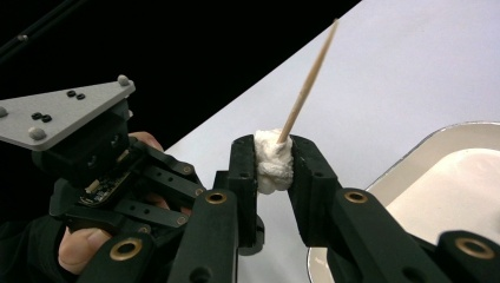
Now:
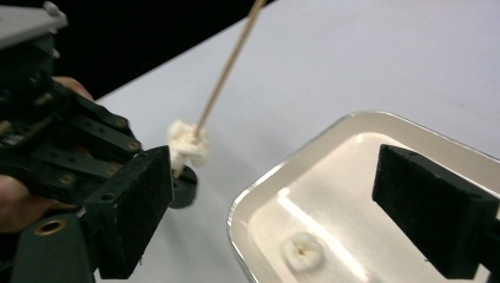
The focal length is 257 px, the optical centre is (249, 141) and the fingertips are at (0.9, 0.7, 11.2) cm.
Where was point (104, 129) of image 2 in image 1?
[173, 177]
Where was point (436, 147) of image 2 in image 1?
out of view
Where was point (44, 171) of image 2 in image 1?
[125, 224]
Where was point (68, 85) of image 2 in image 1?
[142, 138]
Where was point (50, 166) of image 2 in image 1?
[129, 219]
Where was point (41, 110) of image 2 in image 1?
[121, 166]
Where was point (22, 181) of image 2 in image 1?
[109, 231]
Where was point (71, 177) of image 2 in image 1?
[146, 229]
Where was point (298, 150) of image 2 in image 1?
[380, 177]
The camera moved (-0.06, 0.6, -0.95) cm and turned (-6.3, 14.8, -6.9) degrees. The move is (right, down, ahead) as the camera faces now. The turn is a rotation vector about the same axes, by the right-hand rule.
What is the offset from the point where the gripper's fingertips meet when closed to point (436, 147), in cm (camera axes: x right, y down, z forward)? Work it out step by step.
Match in image 1: out of view, so can't triangulate
Estimated depth ≈ 17.1 cm
Right of the camera ≈ 12.6 cm
Down from the camera ≈ 0.5 cm
From the fingertips = (right, down, depth) − fingertips = (12.6, 0.5, 17.1) − (0.9, 0.7, 11.2) = (11.7, -0.2, 5.9) cm
Between the fingers? no
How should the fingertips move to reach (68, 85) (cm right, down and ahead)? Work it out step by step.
Match in image 1: (142, 138)
Lens distortion: small, but the point shifts too little to triangulate reliably
Estimated depth ≈ 16.6 cm
Right of the camera = (x − centre x) × depth ÷ focal length = (68 − 249) × 16.6 ÷ 257 = -11.7 cm
Down from the camera = (y − centre y) × depth ÷ focal length = (85 − 141) × 16.6 ÷ 257 = -3.6 cm
From the fingertips = (right, down, depth) − fingertips = (-11.7, -3.6, 16.6) − (0.9, 0.7, 11.2) = (-12.6, -4.3, 5.4) cm
Between the fingers? no
